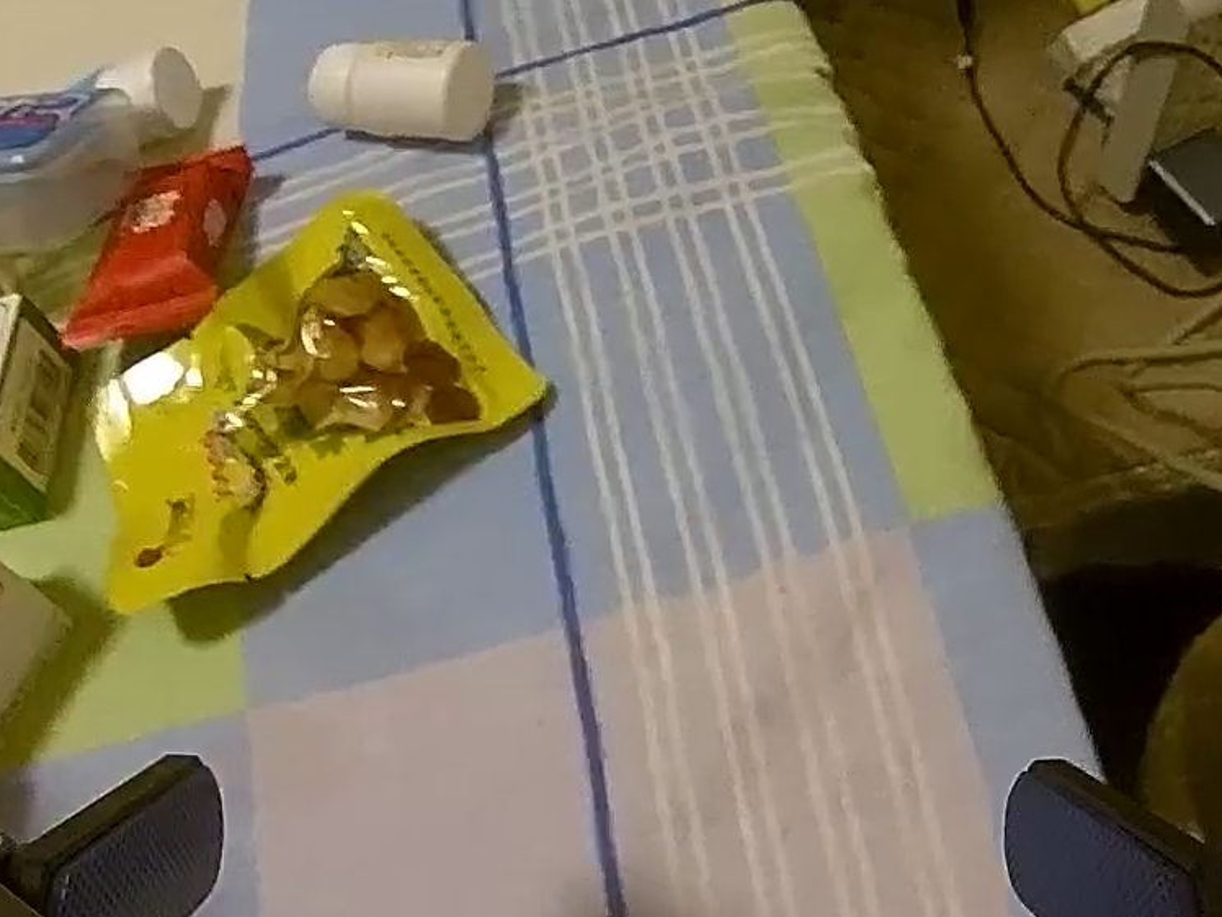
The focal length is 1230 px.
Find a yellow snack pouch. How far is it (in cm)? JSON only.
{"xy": [348, 353], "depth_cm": 28.0}
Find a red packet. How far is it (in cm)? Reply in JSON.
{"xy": [175, 213], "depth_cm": 31.1}
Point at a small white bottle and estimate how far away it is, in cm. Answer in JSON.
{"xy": [384, 87], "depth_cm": 31.8}
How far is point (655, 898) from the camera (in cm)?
22.1
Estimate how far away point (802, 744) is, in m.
0.230
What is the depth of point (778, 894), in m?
0.217
